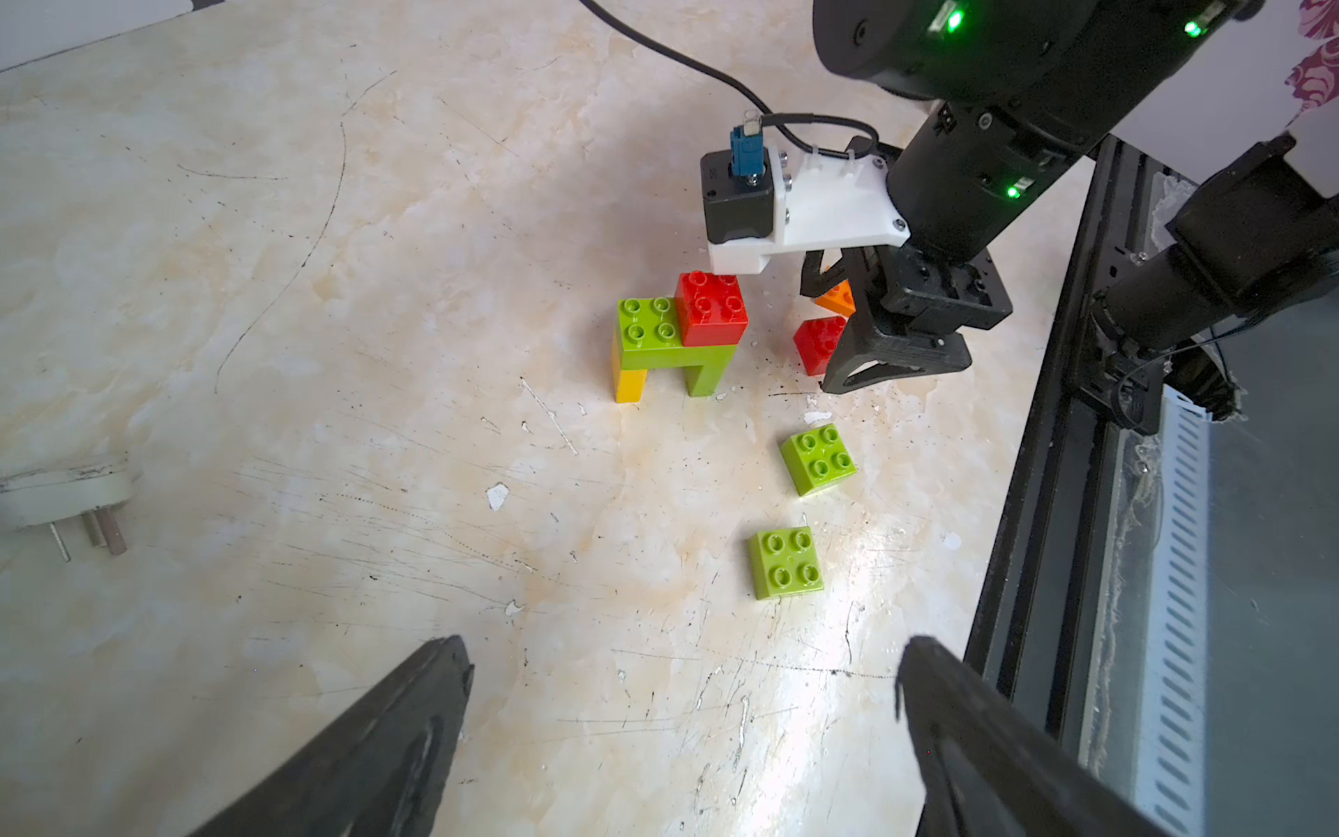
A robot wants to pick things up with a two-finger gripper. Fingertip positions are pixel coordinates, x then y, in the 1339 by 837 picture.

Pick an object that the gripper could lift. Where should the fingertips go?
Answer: [[734, 569], [822, 560]]

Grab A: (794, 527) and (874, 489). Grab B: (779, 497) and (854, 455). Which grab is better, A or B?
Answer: B

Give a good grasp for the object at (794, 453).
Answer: [[757, 471], [865, 453]]

